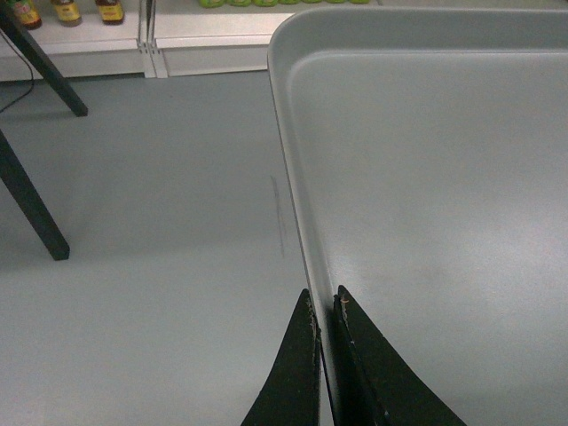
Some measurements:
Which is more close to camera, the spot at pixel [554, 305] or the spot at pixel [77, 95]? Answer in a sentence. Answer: Checking the spot at pixel [554, 305] against the spot at pixel [77, 95], the one with less depth is the spot at pixel [554, 305].
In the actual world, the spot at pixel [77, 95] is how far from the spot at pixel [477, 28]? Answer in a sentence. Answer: The vector from the spot at pixel [77, 95] to the spot at pixel [477, 28] has a length of 136.4 cm.
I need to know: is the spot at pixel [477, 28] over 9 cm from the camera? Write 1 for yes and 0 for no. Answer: 1
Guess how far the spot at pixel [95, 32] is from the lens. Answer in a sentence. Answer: The picture puts the spot at pixel [95, 32] at a depth of 124.3 cm.
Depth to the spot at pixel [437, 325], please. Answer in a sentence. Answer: Measured from the camera, the spot at pixel [437, 325] is 10.2 cm away.
